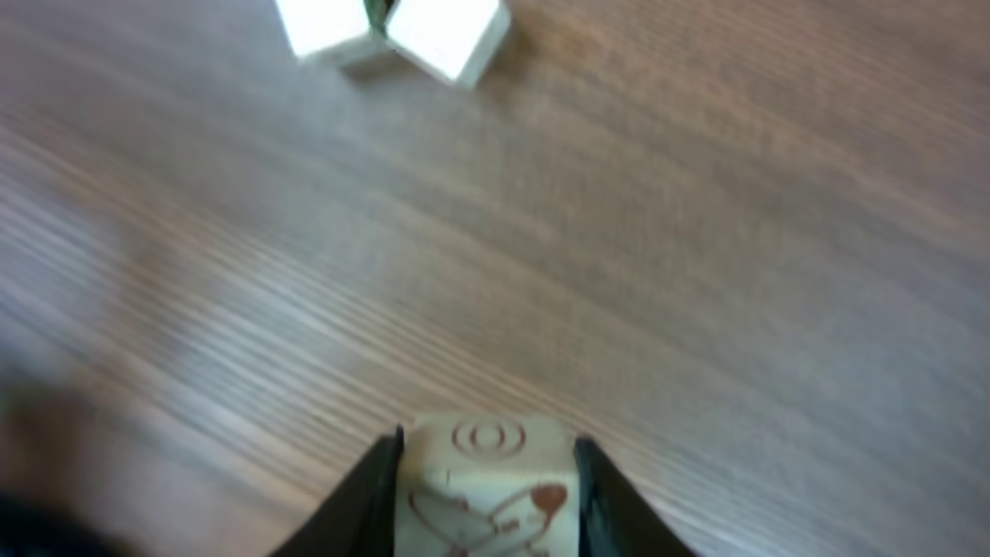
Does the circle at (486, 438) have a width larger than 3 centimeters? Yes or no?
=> no
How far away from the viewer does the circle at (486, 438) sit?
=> 3.3 inches
